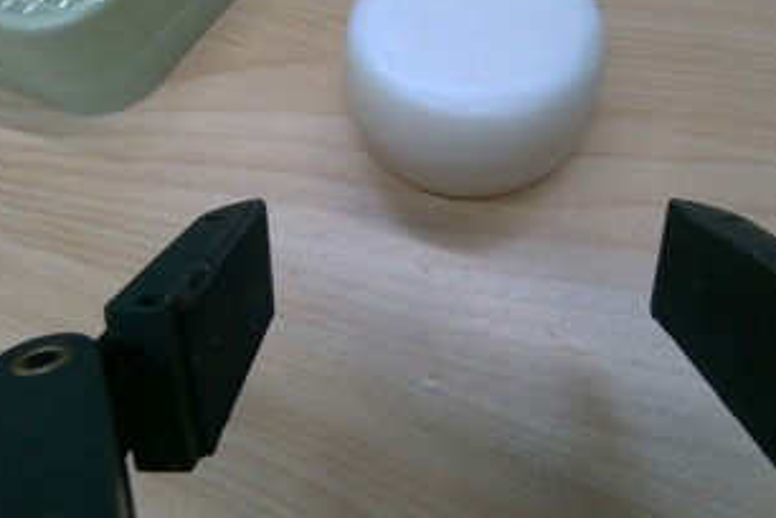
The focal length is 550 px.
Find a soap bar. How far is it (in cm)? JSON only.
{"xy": [472, 67], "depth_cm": 12.4}
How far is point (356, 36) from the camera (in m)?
0.132
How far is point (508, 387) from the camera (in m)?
0.123
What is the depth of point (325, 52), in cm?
18.3
